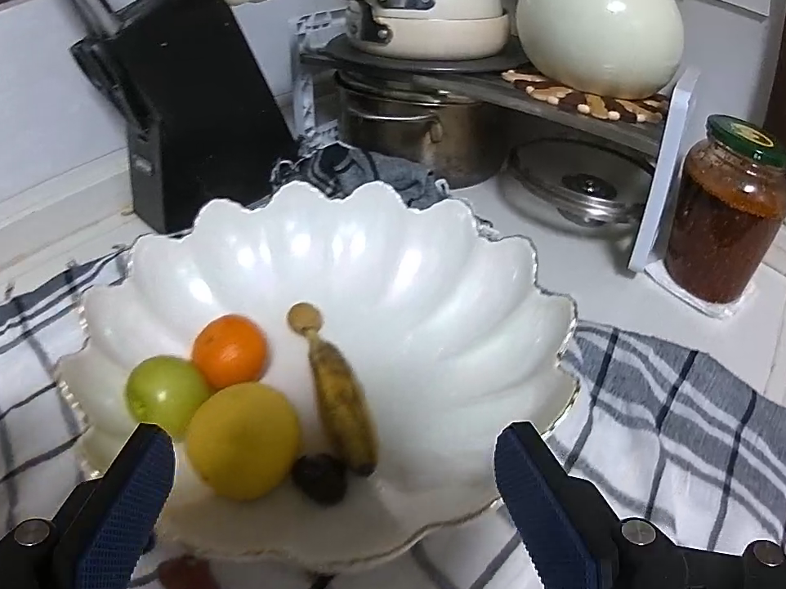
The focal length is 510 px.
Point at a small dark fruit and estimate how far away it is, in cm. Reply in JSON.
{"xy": [319, 475], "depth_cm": 23.4}
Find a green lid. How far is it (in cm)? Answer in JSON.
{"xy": [748, 140], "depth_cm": 27.5}
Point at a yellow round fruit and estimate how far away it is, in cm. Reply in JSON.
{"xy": [244, 440], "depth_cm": 22.1}
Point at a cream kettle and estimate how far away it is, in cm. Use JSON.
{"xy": [600, 17], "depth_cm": 31.6}
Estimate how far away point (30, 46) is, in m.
0.372
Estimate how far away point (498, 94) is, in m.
0.379
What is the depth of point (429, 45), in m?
0.422
